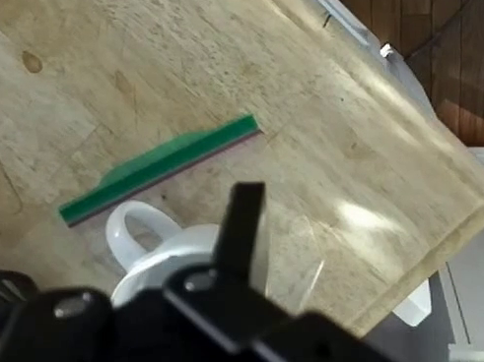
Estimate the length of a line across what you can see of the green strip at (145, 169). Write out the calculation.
Actual size ≈ 16.6 cm
Opposite edges: (59, 213), (252, 117)
Apparent size = √((252 − 59)² + (213 − 117)²) = 216 px
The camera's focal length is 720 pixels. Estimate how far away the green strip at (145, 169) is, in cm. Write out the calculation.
Distance = focal length × actual size / apparent size = 720 × 16.6 / 216 = 55.3 cm
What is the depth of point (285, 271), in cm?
54.5
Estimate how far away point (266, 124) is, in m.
0.52
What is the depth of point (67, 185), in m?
0.54
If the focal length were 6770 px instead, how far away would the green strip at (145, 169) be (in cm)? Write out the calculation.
Distance = focal length × actual size / apparent size = 6770 × 16.6 / 216 = 520.3 cm
